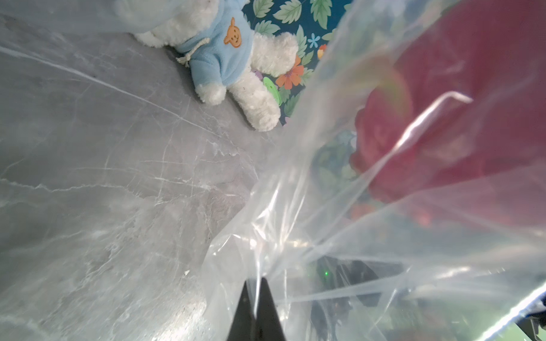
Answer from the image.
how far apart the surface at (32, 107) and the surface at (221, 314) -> 26.0 centimeters
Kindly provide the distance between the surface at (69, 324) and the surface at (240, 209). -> 21.3 centimeters
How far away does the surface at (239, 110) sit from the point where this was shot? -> 41.7 centimeters
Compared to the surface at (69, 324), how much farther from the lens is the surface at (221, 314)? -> 9.9 centimeters
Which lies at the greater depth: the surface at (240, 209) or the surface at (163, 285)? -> the surface at (240, 209)
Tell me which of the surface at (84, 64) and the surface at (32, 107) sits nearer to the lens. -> the surface at (32, 107)
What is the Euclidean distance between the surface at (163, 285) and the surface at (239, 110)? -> 32.0 centimeters
